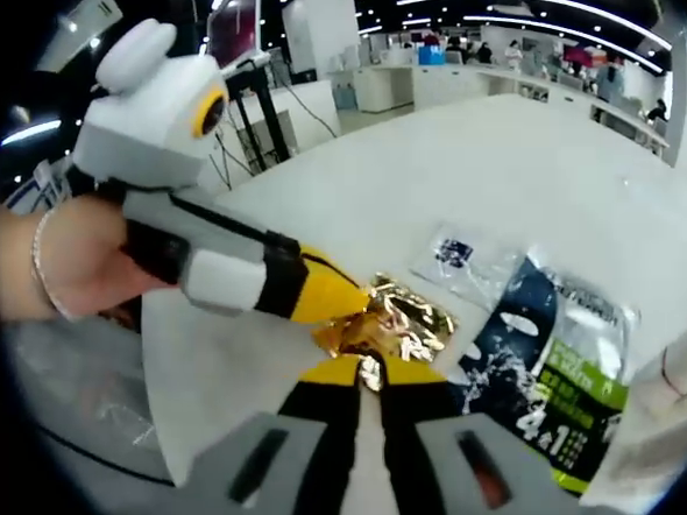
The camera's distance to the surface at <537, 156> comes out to 242 millimeters.
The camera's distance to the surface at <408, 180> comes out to 245 millimeters.
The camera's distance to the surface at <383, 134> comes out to 363 millimeters.
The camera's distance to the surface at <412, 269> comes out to 163 millimeters.
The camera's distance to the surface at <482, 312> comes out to 127 millimeters.
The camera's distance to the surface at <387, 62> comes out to 2441 millimeters.
